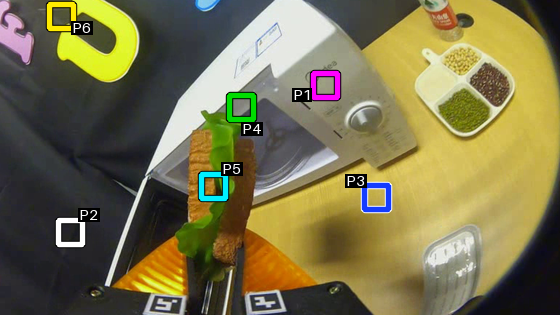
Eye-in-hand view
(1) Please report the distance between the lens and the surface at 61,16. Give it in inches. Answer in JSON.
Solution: {"value_in": 12.6}
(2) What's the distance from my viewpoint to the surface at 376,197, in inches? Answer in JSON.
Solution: {"value_in": 13.6}
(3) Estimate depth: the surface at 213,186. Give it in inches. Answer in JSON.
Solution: {"value_in": 4.4}
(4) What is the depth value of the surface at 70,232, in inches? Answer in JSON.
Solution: {"value_in": 27.2}
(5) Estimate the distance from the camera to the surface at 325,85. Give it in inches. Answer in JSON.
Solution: {"value_in": 8.8}
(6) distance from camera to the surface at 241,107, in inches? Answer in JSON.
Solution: {"value_in": 10.9}
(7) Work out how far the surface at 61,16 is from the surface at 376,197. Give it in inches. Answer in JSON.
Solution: {"value_in": 36.1}
